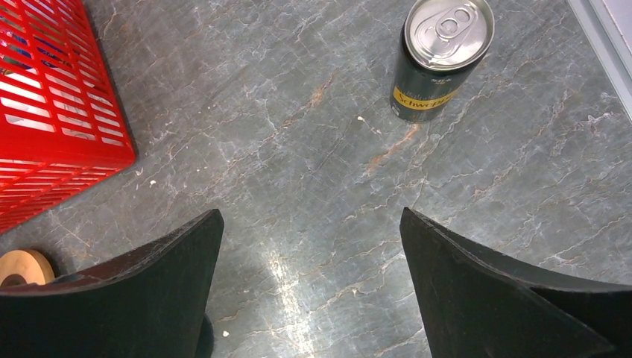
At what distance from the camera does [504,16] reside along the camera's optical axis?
0.331m

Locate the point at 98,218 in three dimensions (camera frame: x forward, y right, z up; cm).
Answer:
(41.4, -28.1, -5.1)

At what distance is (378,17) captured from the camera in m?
0.359

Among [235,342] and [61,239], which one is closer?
[235,342]

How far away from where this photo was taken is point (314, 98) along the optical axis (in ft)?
1.203

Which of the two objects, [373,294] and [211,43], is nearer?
[373,294]

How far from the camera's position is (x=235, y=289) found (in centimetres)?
36.9

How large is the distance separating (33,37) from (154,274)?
36.2 centimetres

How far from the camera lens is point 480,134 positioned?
0.328 metres

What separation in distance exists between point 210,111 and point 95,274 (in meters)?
0.339

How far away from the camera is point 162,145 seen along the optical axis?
0.403 meters

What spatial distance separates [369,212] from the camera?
1.132 ft

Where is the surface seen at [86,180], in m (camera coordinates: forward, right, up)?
(0.384, -0.275, -0.002)

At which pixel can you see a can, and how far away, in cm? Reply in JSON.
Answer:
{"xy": [443, 60], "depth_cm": 19.9}

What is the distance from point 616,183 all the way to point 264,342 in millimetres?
390

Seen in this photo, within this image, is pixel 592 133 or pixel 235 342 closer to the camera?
pixel 592 133

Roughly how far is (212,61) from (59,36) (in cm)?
16.2

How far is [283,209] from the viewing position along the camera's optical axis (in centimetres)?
36.5
